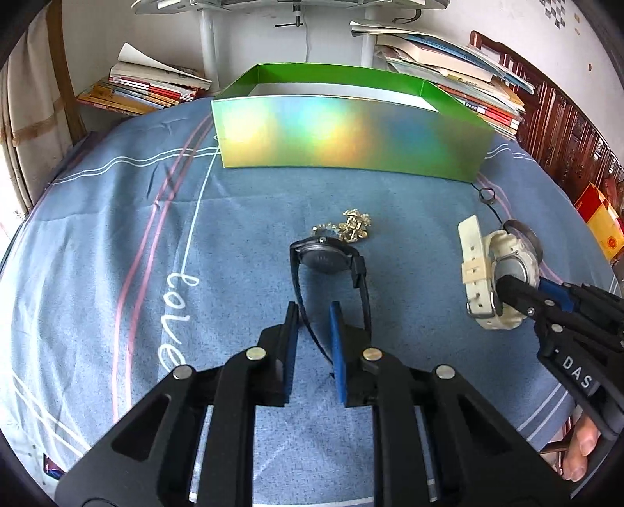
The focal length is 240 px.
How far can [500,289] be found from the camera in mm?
117

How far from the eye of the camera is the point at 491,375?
0.10 m

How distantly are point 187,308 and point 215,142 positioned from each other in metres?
0.21

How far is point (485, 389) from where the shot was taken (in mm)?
98

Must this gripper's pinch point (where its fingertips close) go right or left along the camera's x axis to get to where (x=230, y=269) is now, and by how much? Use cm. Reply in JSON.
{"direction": "left", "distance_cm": 5.2}

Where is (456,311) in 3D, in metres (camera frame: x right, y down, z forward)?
(0.095, 0.042, 0.132)

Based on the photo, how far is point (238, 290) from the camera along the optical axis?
14.0 cm

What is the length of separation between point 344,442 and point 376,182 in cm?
20.2

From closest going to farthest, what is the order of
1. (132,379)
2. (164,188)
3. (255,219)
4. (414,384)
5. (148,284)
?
(414,384) < (132,379) < (148,284) < (255,219) < (164,188)

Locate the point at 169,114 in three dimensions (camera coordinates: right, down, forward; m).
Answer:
(-0.255, -0.238, 0.327)

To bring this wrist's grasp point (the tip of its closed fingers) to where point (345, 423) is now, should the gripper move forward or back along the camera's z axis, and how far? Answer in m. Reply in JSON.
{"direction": "back", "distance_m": 0.036}

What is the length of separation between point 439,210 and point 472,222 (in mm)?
76

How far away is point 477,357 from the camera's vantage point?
11.1cm

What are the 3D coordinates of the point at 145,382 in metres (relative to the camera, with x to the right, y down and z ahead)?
(-0.095, 0.077, 0.096)

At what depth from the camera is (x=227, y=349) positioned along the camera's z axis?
117 mm

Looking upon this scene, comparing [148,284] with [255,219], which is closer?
[148,284]

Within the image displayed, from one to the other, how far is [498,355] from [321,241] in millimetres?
141

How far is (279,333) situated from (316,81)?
363 millimetres

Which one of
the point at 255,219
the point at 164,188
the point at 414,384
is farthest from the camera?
the point at 164,188

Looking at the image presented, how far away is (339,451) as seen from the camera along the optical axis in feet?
0.28

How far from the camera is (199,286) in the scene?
0.455ft

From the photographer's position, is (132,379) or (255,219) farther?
(255,219)

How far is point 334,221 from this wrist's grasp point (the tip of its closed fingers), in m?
0.07

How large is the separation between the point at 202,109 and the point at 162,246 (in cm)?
29.8

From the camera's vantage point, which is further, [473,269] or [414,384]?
[473,269]

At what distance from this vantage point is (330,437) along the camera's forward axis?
0.09 m

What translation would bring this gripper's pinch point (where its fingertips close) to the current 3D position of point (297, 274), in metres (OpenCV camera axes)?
(-0.008, -0.019, 0.013)
